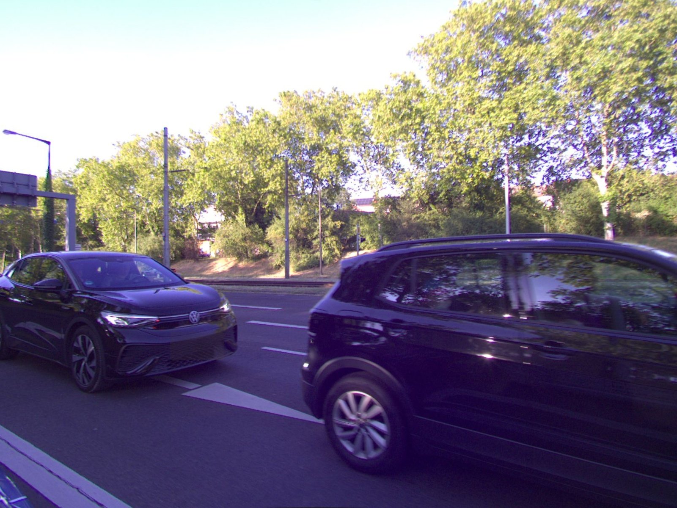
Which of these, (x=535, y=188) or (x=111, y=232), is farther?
(x=111, y=232)

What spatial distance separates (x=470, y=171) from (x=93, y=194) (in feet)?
197

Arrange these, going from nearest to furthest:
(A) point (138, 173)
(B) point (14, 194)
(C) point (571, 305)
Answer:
(C) point (571, 305) < (B) point (14, 194) < (A) point (138, 173)

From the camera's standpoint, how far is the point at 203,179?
153ft

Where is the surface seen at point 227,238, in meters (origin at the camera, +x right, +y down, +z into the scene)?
(-14.63, -1.95, 54.53)

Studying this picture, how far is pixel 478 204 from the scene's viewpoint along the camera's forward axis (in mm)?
39256

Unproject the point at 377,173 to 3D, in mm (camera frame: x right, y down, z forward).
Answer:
(4240, -8591, 46454)

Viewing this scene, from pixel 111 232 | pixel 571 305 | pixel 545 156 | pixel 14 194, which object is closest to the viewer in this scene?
pixel 571 305

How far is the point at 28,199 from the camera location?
25710 mm

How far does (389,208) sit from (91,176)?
4188 centimetres

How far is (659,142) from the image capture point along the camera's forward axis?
38.3 m

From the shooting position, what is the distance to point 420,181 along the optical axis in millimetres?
46385

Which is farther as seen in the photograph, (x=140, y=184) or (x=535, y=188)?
(x=140, y=184)

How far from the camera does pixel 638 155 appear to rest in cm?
3712

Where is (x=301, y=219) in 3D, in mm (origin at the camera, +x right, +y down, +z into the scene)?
(-4249, -3683, 46982)

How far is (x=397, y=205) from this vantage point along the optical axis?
43.8 m

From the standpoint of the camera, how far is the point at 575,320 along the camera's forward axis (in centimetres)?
302

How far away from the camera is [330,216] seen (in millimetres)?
54798

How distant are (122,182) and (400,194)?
141 feet

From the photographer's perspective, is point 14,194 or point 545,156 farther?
point 545,156

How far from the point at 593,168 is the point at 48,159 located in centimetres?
4195

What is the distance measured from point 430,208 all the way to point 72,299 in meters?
47.6

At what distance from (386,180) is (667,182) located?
81.3ft
